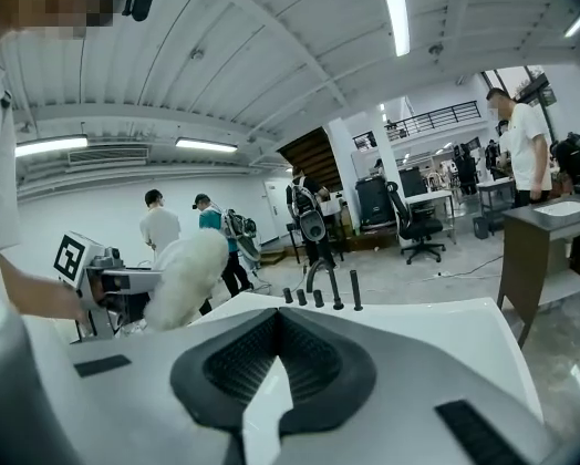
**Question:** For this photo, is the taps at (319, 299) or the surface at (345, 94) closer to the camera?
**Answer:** the taps at (319, 299)

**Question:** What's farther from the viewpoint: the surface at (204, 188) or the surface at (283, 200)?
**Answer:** the surface at (283, 200)

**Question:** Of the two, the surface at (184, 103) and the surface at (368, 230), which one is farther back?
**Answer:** the surface at (368, 230)

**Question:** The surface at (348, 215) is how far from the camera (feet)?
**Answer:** 10.5 feet

